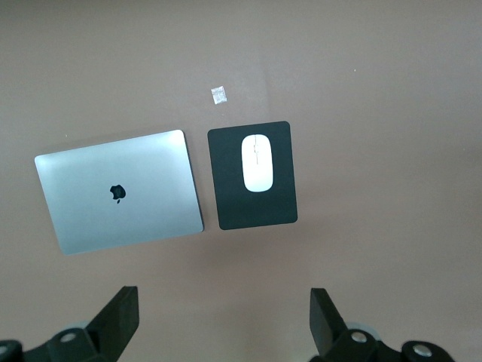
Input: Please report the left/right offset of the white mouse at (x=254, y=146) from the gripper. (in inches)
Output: right: 1.3 inches
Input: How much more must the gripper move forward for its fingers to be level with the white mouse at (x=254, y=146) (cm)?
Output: 42.5 centimeters
